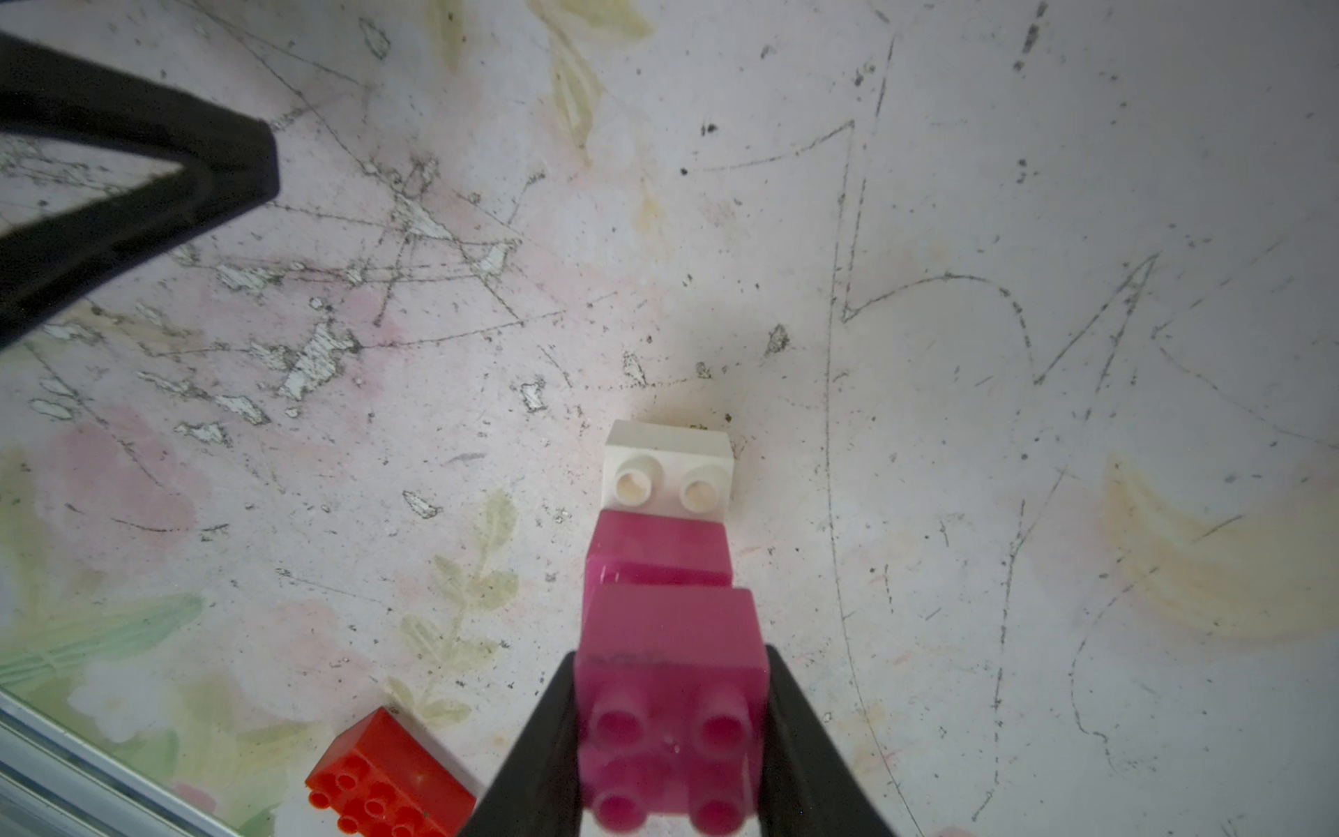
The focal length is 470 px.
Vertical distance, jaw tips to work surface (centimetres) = 8.6
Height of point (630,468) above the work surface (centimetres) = 6.0
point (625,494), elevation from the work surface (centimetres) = 6.0
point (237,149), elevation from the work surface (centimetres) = 6.4
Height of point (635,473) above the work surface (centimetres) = 6.0
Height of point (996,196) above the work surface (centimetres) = 0.0
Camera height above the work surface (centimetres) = 16.3
